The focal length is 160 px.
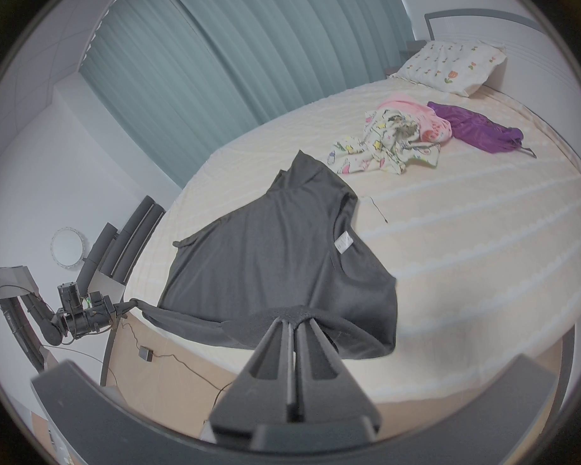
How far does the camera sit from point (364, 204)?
298 mm

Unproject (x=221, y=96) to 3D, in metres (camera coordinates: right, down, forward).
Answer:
(-0.671, -1.330, 1.232)

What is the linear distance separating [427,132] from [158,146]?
8.809 ft

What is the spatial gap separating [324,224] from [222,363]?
1.098 feet

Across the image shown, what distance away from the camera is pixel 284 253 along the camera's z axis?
0.312 m

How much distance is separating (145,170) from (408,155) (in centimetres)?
287.8

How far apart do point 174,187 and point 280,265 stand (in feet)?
9.135

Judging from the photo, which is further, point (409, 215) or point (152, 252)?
point (152, 252)

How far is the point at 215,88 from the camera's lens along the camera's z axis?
116.4cm

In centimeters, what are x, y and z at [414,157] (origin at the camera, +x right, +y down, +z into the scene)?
(26.3, -15.8, 27.7)

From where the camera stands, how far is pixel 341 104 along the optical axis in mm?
711

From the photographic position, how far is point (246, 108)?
1329 millimetres

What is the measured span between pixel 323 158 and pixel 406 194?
0.267m

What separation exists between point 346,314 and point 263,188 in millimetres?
423

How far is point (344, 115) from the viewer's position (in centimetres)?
59.6

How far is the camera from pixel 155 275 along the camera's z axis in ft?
1.738

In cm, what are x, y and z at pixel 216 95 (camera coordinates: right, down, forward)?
(-72.2, -134.6, 122.6)

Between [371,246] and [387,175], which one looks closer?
[371,246]

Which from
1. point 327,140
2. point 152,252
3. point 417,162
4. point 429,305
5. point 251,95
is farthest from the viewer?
point 251,95

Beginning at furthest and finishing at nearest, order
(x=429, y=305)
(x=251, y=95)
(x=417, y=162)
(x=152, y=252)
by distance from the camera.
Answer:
(x=251, y=95) > (x=152, y=252) > (x=417, y=162) > (x=429, y=305)

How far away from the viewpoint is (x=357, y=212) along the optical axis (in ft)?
0.973

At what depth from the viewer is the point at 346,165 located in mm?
360

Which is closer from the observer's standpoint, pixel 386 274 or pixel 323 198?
pixel 386 274
